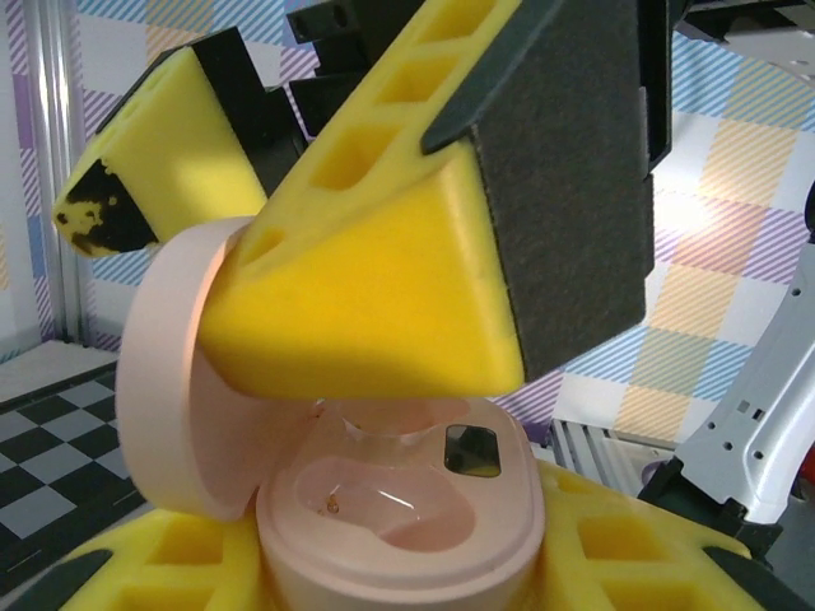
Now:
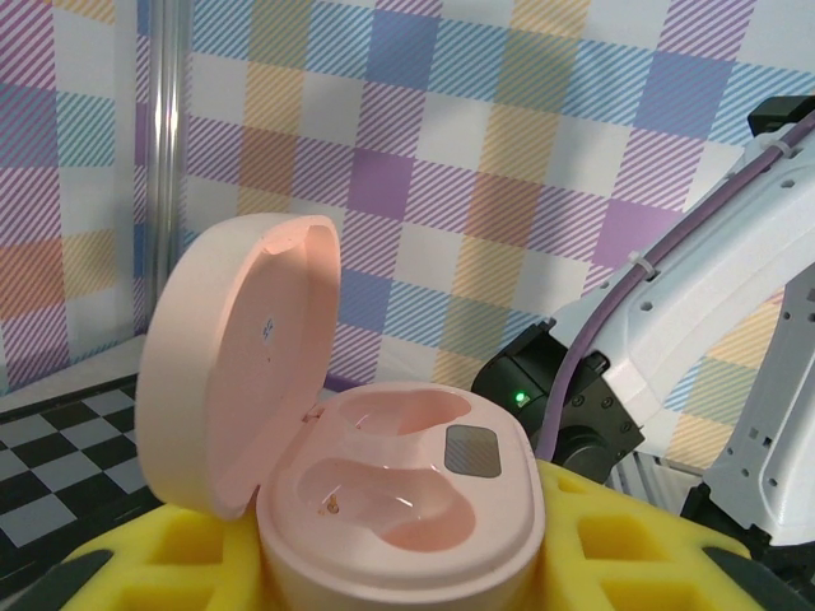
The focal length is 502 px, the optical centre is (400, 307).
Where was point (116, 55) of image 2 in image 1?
out of view
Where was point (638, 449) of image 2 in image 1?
[585, 423]
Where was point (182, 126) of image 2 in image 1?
[75, 101]
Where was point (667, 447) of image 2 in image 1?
[615, 418]
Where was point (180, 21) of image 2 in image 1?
out of view
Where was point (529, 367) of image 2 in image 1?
moved
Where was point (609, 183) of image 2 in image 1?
hidden
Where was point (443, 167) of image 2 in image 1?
hidden
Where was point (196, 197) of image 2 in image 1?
hidden
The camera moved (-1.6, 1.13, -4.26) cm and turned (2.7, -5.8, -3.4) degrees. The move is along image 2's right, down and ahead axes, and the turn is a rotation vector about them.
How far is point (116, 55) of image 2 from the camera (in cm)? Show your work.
In image 1: out of view, so can't triangulate
Depth ≈ 65.4 cm
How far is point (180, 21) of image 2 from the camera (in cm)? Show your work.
In image 1: out of view, so can't triangulate
Depth ≈ 70.0 cm
